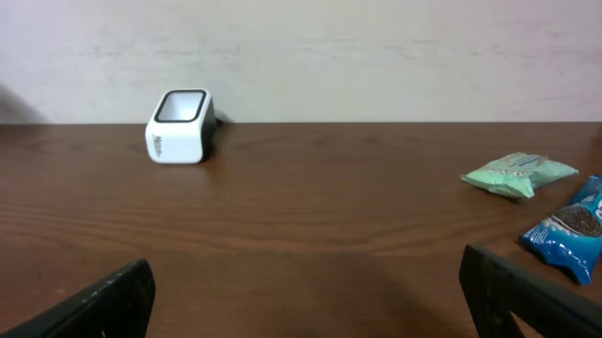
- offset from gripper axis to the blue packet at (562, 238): 25 cm to the right and 11 cm down
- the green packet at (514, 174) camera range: 37 cm
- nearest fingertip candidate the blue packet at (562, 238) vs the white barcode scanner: the blue packet
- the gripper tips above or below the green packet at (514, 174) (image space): below
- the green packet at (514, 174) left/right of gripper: right
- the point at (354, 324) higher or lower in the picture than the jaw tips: lower
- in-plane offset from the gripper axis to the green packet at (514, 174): 26 cm to the right and 9 cm down
